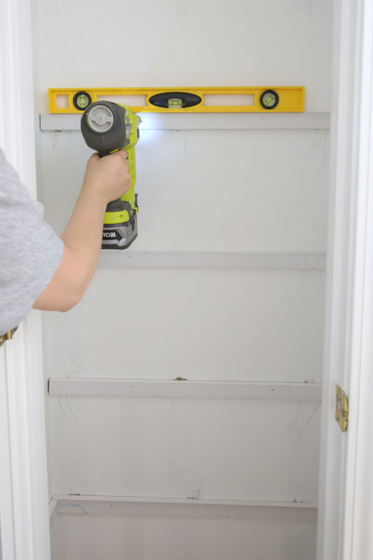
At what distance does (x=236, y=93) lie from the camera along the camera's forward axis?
166 cm

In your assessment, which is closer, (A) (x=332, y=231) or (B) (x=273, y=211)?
(A) (x=332, y=231)

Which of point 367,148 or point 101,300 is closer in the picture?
point 367,148

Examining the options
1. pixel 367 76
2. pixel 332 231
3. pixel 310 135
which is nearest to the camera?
pixel 367 76

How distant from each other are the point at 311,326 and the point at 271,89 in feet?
2.71

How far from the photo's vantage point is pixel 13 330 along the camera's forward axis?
2.99 feet

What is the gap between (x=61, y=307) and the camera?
84cm

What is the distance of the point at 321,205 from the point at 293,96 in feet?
1.22

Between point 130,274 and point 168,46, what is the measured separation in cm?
78

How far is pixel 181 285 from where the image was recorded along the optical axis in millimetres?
1783

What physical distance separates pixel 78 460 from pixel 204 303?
29.7 inches

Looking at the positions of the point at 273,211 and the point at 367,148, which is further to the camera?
the point at 273,211

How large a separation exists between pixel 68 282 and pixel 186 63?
1.14 meters

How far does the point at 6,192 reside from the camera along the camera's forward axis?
661 millimetres

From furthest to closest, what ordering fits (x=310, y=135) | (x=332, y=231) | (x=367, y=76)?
(x=310, y=135), (x=332, y=231), (x=367, y=76)

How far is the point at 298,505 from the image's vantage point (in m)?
1.84

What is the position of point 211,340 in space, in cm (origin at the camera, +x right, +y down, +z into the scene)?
(9, 22, 181)

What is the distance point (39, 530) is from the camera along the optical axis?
104 cm

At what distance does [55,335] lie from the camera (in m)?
1.82

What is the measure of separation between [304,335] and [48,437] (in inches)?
39.7

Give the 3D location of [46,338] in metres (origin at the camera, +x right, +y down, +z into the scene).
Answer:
(-0.51, 0.21, 1.80)

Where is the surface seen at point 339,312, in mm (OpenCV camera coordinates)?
(262, 55, 854)

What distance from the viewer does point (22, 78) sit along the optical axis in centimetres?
94
